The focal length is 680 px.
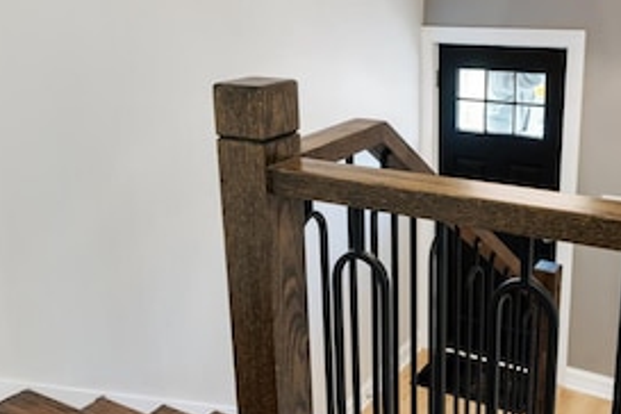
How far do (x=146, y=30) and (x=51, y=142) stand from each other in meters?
0.49

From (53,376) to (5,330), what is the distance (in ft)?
0.77

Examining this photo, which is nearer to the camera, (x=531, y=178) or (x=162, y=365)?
(x=162, y=365)

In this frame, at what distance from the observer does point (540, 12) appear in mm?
3597

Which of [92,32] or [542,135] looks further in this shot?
[542,135]

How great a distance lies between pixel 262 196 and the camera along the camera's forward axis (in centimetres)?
105

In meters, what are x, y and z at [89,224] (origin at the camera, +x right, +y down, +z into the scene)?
(-0.71, 0.05, 2.41)

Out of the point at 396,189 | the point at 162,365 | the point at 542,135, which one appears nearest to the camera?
the point at 396,189

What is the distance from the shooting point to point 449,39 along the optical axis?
156 inches

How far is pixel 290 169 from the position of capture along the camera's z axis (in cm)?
103

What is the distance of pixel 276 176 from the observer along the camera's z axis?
1033mm

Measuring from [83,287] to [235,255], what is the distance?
1.50m

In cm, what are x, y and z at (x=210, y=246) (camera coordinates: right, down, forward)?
(-38, 15, 283)

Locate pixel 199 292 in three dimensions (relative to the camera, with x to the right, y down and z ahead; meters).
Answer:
(-0.42, 0.33, 2.84)

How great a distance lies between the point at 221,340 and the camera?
2.96m

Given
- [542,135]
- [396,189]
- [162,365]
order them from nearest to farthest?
[396,189], [162,365], [542,135]

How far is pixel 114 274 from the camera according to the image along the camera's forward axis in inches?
99.2

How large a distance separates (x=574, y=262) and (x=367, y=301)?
126cm

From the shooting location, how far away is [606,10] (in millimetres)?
3387

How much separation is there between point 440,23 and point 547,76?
730 mm

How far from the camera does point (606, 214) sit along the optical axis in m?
0.78

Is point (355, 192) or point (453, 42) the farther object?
point (453, 42)

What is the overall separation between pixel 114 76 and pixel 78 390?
3.52 feet
